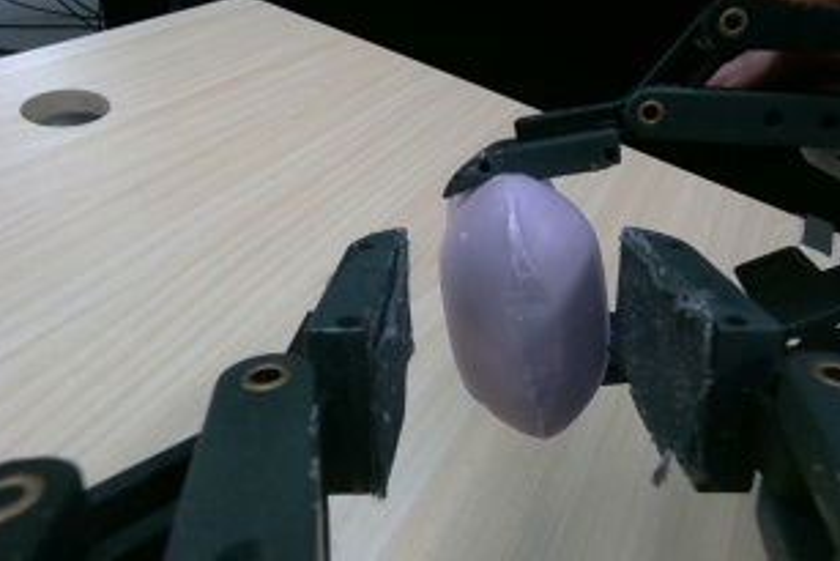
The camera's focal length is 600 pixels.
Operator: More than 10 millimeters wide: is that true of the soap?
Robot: yes
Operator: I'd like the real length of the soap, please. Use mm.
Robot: 50
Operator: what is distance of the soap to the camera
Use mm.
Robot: 105
